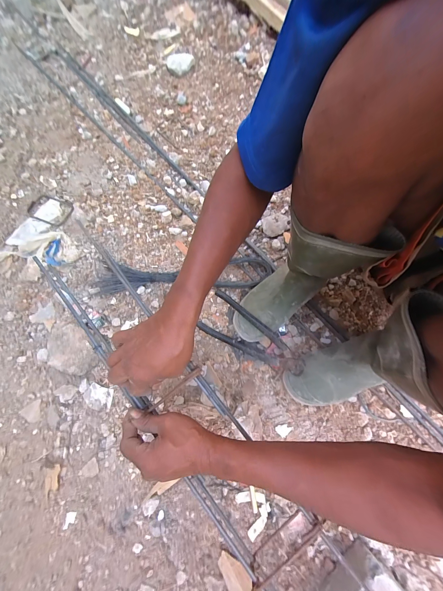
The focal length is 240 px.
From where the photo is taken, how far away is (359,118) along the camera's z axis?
0.141 meters

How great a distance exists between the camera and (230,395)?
508 mm

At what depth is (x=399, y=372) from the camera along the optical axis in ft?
0.936

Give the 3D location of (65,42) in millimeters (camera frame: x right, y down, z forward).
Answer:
(-535, -868, 824)

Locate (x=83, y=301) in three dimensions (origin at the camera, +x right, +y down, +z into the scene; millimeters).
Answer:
(-331, 13, 575)

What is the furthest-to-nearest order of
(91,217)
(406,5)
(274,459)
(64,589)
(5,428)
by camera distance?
1. (91,217)
2. (5,428)
3. (64,589)
4. (274,459)
5. (406,5)

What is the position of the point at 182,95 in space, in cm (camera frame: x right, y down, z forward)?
(-12.0, -61.9, 74.2)

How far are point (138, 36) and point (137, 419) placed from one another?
3.928ft

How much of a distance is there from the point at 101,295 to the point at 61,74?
77.2cm

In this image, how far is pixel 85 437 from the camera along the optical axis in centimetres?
48.7

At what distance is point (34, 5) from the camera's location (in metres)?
0.829

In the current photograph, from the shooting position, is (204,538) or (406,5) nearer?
(406,5)

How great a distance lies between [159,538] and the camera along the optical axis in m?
0.441

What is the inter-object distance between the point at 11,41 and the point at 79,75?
0.959 ft

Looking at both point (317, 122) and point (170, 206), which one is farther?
point (170, 206)

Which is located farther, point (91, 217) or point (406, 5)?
point (91, 217)

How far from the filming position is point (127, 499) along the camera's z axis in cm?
45.5

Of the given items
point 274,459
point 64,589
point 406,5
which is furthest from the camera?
point 64,589

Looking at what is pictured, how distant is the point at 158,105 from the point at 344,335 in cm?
86.4

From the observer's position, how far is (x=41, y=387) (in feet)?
1.685

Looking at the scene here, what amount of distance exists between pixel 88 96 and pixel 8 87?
254 mm

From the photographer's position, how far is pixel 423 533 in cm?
20.7

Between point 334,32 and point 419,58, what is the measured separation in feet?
0.189
